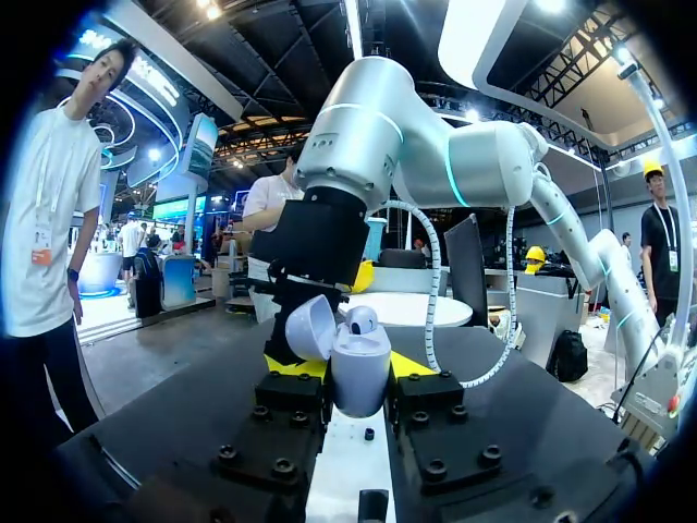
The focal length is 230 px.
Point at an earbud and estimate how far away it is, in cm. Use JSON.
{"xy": [362, 318], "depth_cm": 9.9}
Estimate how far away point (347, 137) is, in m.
0.17
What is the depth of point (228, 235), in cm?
410.6
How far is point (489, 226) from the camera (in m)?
5.29
